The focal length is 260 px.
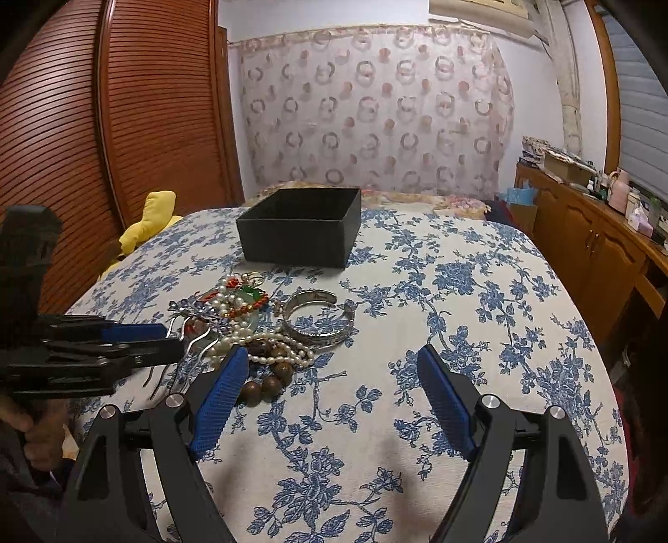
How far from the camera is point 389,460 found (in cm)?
12.1

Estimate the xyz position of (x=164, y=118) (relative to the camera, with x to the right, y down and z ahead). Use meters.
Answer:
(-0.718, -0.699, 0.757)

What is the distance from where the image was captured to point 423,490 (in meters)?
0.102

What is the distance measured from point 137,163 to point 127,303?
0.812 m

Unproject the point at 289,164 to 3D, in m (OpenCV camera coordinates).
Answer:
(-0.386, -1.047, 2.116)

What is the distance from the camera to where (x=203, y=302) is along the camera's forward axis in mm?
217

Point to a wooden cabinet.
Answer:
(588, 237)

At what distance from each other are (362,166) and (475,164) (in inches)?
37.71

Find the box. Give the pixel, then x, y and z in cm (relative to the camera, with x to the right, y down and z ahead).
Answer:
[301, 224], at (-3.2, -6.0, 26.1)

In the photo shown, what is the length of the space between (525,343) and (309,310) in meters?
0.202

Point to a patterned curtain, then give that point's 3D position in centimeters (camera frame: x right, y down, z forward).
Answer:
[375,109], at (34.4, -137.2, 169.4)

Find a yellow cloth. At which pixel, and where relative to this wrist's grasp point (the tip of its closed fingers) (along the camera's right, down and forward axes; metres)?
(146, 224), offset (-0.524, -0.199, 0.442)

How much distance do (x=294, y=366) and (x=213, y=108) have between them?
56.52 inches

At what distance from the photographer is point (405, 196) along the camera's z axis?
131.3 centimetres

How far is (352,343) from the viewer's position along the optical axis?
0.650 feet

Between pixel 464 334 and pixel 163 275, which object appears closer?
pixel 464 334

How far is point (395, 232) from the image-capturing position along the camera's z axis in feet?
1.164

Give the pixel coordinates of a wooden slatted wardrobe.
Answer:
(125, 125)

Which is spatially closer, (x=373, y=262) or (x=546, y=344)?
(x=546, y=344)

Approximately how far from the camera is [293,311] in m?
0.233

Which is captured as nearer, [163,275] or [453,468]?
[453,468]

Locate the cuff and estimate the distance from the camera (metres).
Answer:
(318, 320), 0.222 metres

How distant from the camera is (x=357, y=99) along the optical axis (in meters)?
1.678
